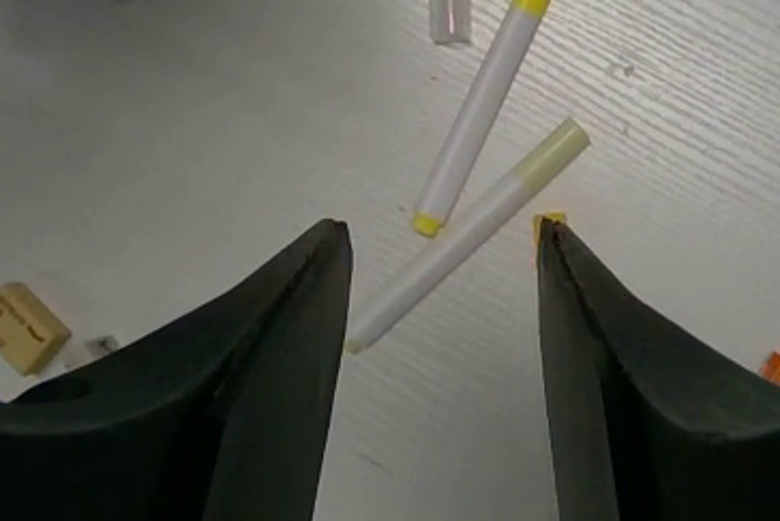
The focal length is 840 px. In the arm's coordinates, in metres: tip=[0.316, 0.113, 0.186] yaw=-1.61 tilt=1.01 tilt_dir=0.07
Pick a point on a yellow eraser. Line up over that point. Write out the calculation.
Yellow eraser: at (28, 335)
Where the gripper would land: (534, 243)
Error right in the picture: about -0.203 m
Error up in the picture: about -0.040 m
Picture right, in the arm's axes = (cos(yaw), sin(yaw)) = (cos(-1.61), sin(-1.61)) = (-0.039, -0.999)
Picture up, in the arm's axes = (-sin(yaw), cos(yaw)) = (0.999, -0.039)
Move = error right * picture right + error up * picture up = -0.203 * (-0.039, -0.999) + (-0.040) * (0.999, -0.039) = (-0.032, 0.204) m
New position = tip + move = (0.316, 0.113) + (-0.032, 0.204) = (0.284, 0.317) m
Length of the move = sqrt((-0.032)^2 + 0.204^2) = 0.206 m
Lined up before the move (within 0.02 m)? 0.206 >= 0.02, so no
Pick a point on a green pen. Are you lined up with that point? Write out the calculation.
Green pen: at (451, 24)
Where the gripper would land: (534, 243)
Error right in the picture: about -0.032 m
Error up in the picture: about 0.084 m
Picture right, in the arm's axes = (cos(yaw), sin(yaw)) = (cos(-1.61), sin(-1.61)) = (-0.039, -0.999)
Picture up, in the arm's axes = (-sin(yaw), cos(yaw)) = (0.999, -0.039)
Move = error right * picture right + error up * picture up = -0.032 * (-0.039, -0.999) + 0.084 * (0.999, -0.039) = (0.085, 0.029) m
New position = tip + move = (0.316, 0.113) + (0.085, 0.029) = (0.401, 0.142) m
Length of the move = sqrt(0.085^2 + 0.029^2) = 0.090 m
Lined up (within 0.02 m)? 0.090 >= 0.02, so no
